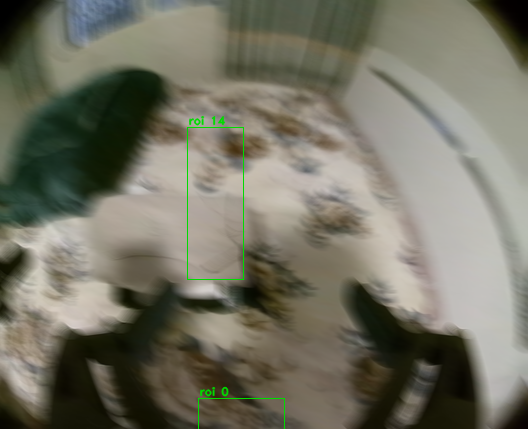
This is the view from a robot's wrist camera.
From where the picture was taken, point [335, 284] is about 46.8 cm away.
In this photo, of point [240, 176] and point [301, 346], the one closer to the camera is point [301, 346].
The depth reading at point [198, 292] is 31.8 cm.
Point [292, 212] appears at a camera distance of 55.5 cm.
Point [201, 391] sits 30.9 cm from the camera.
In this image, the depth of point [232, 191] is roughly 56.5 cm.
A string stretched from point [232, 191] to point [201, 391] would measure 52.1 cm.
